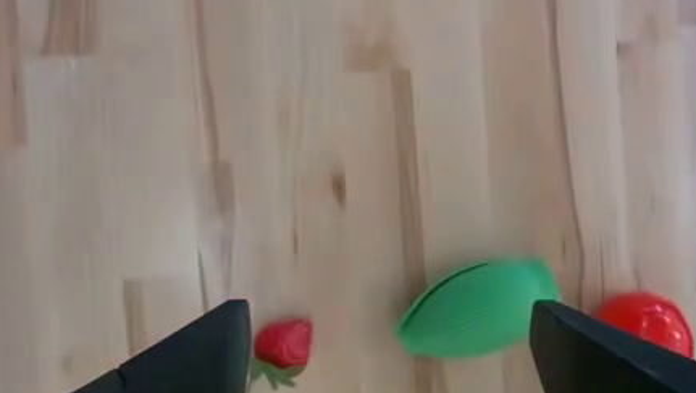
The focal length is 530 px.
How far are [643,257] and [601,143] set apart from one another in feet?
0.25

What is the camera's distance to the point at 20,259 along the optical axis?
0.29 metres

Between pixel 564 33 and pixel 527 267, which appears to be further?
pixel 564 33

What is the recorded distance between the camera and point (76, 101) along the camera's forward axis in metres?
0.30

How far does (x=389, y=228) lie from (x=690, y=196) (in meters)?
0.20

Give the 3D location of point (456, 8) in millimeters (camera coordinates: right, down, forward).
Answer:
(65, -112, 322)

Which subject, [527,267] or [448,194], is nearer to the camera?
[527,267]

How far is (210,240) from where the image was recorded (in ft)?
0.99

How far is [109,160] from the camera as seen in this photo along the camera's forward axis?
30.0 centimetres

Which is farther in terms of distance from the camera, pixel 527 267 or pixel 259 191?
pixel 259 191

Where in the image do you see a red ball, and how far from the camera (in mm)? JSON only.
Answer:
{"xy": [645, 321], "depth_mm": 288}

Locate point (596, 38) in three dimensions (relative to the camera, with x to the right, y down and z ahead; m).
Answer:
(0.155, -0.098, 0.329)

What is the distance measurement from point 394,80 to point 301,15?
2.60 inches

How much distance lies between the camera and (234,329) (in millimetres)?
91

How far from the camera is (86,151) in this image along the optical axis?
0.980 ft

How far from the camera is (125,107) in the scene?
0.30m

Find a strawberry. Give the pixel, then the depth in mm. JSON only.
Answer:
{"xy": [281, 345], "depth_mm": 276}

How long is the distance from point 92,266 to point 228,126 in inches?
4.33

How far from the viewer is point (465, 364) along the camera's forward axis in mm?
312
